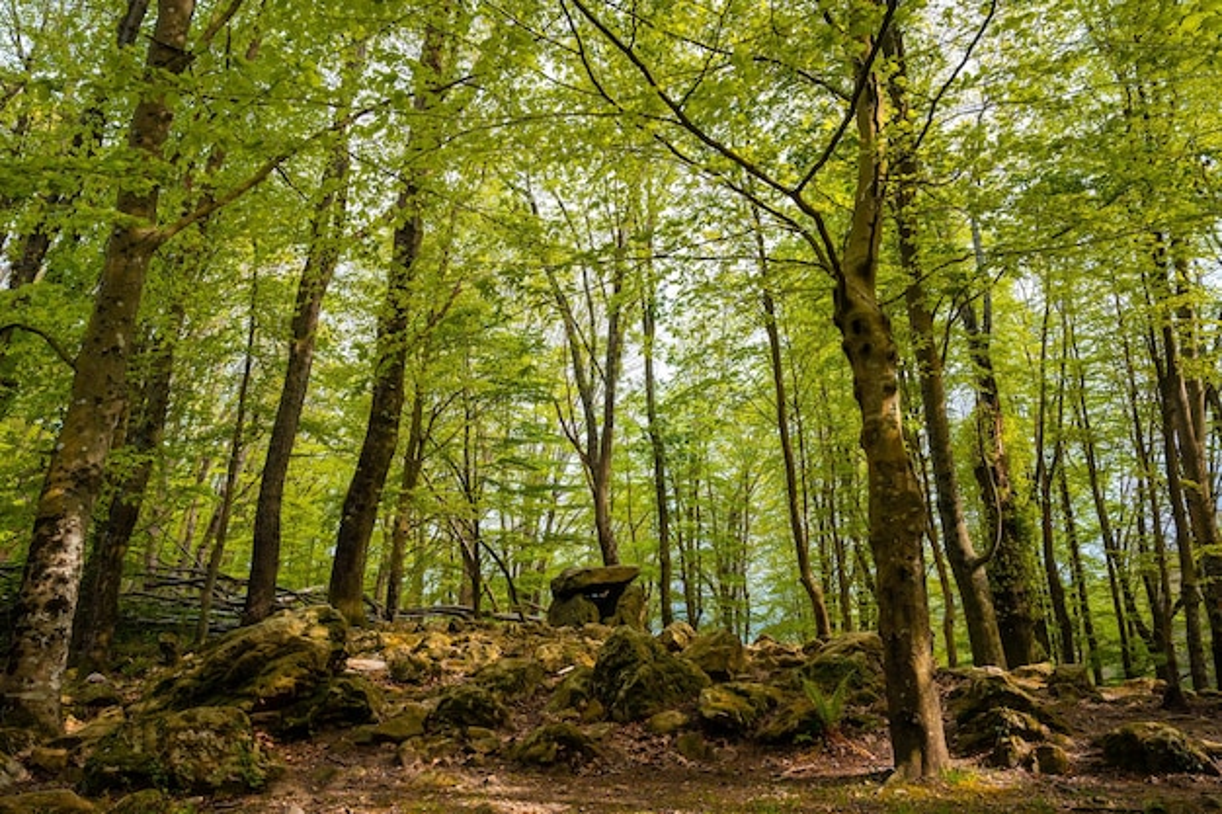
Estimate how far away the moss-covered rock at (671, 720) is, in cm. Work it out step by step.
Endpoints: (646, 724), (690, 720)
Real size ≈ 36.9 cm
Apparent size = √((690 - 646)² + (724 - 720)²) = 44 px
Focal length ≈ 670 px
Distance = focal length · real size / apparent size = 670 · 36.9 / 44 = 561.9 cm
